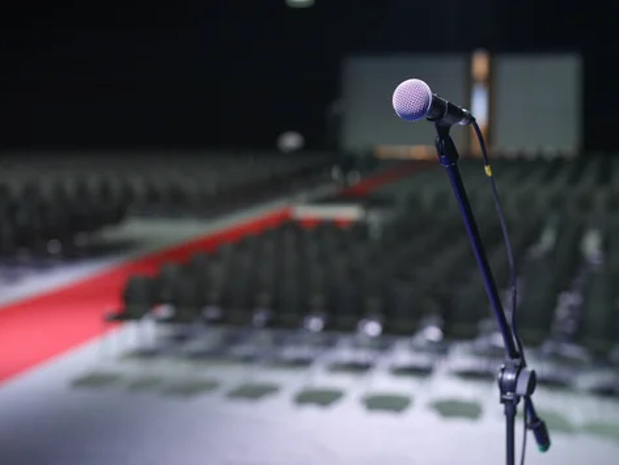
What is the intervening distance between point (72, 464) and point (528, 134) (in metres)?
23.6

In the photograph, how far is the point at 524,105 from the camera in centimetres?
2727

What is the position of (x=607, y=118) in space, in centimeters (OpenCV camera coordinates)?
(842, -321, 2612)

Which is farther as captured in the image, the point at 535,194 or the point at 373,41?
the point at 373,41

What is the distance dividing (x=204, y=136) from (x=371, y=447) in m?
23.6

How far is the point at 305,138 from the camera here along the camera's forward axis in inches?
1112

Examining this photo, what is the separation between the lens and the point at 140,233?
14999 millimetres

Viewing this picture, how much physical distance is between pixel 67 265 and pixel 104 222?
3.81 ft

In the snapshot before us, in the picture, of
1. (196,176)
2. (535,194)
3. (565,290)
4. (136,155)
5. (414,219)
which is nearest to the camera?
(565,290)

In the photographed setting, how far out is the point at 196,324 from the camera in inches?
327

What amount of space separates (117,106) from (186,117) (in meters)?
2.16

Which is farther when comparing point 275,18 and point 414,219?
point 275,18

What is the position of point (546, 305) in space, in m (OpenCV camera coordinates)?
(1.81, 0.56, 7.06)

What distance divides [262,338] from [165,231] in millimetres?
7206

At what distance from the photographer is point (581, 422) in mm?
6176

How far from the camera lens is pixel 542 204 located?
13.7 metres

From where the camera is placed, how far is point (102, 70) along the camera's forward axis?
27958 millimetres

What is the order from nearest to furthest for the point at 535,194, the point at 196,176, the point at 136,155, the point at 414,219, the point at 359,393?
the point at 359,393 < the point at 414,219 < the point at 535,194 < the point at 196,176 < the point at 136,155

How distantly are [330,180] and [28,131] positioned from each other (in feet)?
40.0

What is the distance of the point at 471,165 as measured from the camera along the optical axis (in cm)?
2219

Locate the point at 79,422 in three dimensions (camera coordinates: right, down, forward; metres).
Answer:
(-1.56, 1.29, 6.30)

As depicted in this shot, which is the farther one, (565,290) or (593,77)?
(593,77)

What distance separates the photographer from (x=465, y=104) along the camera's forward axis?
27.3 m
